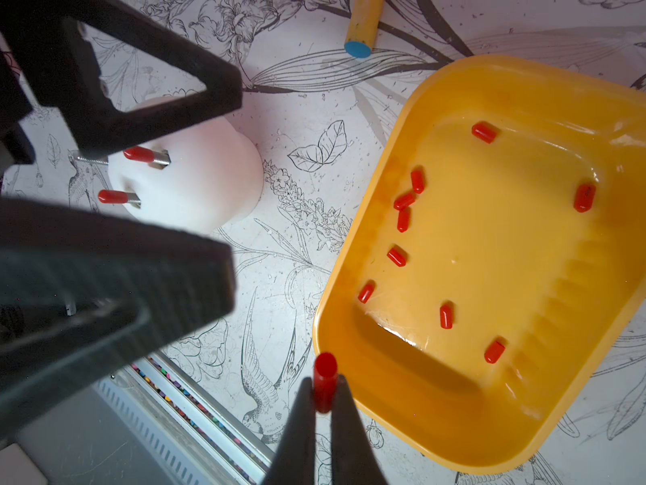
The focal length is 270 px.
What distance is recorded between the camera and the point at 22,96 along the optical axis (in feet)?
0.326

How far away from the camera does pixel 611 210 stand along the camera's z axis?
0.634 ft

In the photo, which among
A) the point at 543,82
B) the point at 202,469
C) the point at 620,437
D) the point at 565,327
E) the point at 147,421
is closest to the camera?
the point at 543,82

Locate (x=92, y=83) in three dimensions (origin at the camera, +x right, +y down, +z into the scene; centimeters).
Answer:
(-9.2, -5.9, 10.7)

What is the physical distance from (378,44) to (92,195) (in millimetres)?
432

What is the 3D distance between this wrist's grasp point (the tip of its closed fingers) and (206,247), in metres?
0.074

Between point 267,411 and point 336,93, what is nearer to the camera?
point 336,93

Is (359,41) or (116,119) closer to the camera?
(116,119)

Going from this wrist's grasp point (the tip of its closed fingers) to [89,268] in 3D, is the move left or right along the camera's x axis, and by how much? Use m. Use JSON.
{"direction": "left", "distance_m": 0.030}

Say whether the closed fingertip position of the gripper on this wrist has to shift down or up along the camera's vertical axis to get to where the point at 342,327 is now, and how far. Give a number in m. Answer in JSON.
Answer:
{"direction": "down", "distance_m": 0.027}

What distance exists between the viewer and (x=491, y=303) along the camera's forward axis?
0.233 meters

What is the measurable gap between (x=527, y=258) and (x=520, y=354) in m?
0.072

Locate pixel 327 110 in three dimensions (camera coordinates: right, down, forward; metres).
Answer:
(0.004, -0.123, 0.270)

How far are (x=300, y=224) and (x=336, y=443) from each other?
232 mm

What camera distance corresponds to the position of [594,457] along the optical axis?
0.726 feet

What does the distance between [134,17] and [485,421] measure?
30.9cm

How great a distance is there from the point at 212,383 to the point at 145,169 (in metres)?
0.264

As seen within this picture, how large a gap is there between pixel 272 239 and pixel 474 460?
0.795ft

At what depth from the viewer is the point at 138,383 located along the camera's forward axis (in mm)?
395

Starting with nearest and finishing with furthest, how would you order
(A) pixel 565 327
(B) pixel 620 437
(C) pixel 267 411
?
(A) pixel 565 327 → (B) pixel 620 437 → (C) pixel 267 411

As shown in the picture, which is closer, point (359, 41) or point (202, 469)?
point (359, 41)

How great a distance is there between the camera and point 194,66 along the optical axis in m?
0.106

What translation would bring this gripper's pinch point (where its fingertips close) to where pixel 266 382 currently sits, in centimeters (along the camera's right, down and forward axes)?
(-6.6, 10.4, 22.5)

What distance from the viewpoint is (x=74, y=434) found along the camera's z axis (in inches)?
17.93

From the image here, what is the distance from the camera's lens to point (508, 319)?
230 millimetres

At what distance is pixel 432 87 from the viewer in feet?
0.599

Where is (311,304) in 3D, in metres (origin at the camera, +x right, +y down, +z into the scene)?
(-0.013, 0.061, 0.294)
